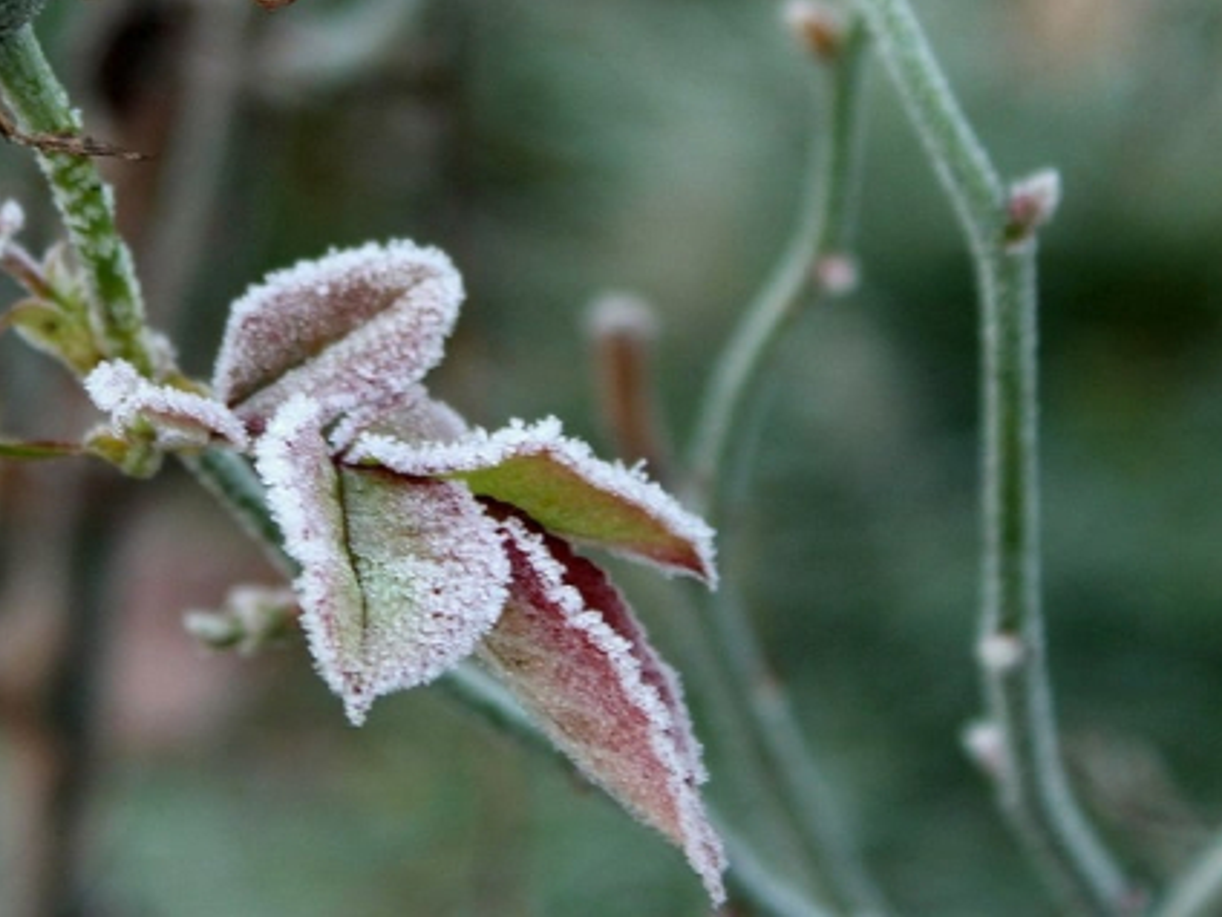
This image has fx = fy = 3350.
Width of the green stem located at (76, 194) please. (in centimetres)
0.4 centimetres
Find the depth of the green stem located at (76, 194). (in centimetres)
23.0 centimetres
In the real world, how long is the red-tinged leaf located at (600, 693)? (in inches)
1.2 inches
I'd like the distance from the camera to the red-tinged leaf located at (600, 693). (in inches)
8.9 inches
